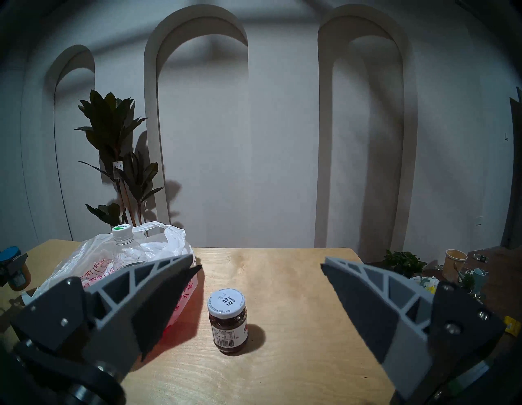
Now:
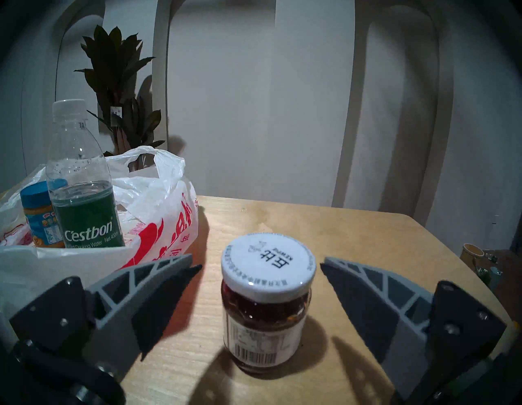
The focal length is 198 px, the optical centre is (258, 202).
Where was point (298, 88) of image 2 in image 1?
[274, 133]
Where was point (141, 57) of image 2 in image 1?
[135, 116]
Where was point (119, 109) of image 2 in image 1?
[120, 163]
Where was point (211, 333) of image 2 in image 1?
[207, 337]
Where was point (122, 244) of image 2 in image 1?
hidden
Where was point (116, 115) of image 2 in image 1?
[118, 168]
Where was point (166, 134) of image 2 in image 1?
[163, 181]
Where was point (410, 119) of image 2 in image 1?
[379, 144]
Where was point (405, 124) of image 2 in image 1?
[374, 149]
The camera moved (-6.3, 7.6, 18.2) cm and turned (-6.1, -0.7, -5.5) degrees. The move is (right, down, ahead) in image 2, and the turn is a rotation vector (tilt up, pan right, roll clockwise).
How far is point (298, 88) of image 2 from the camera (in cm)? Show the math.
In image 1: (274, 133)
Lens distortion: too large to triangulate
Depth: about 117.5 cm
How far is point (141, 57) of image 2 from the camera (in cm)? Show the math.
In image 1: (135, 116)
Lens distortion: too large to triangulate
Depth: about 115.6 cm
